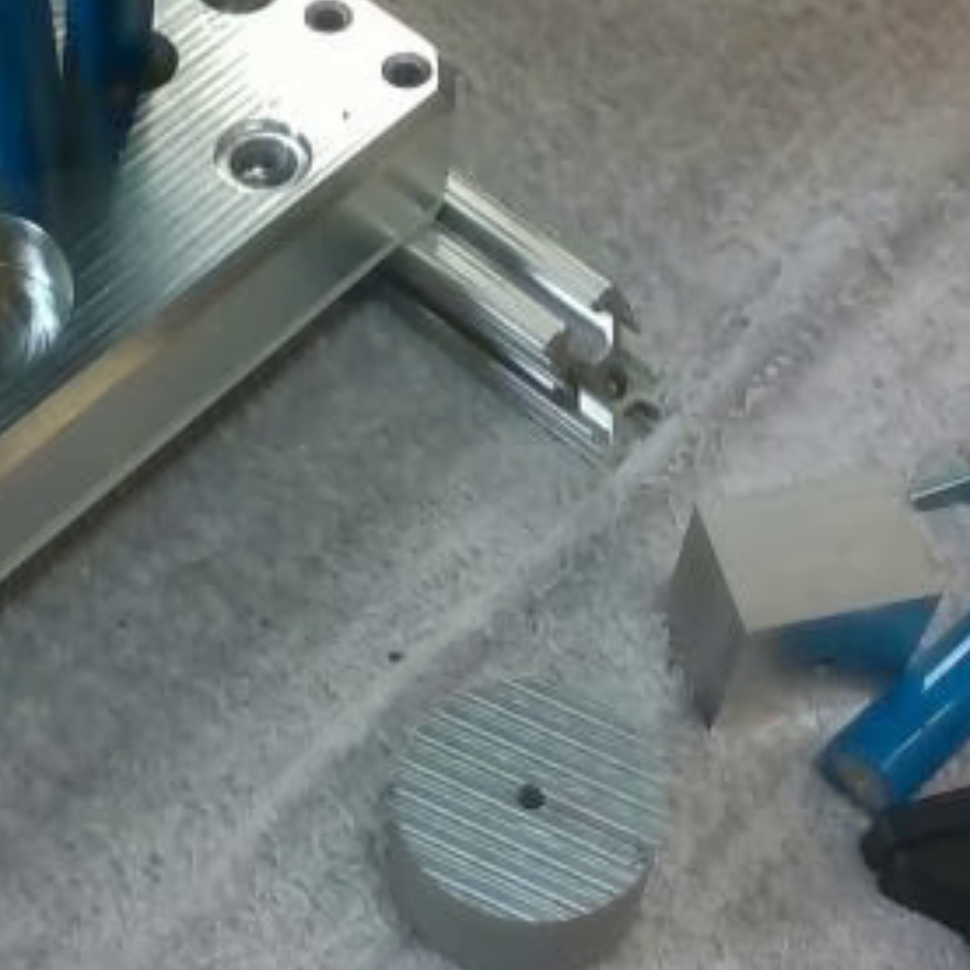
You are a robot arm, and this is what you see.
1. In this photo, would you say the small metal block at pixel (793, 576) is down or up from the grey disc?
Up.
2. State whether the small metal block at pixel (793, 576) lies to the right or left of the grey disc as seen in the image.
Right.
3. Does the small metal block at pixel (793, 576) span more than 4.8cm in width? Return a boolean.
False
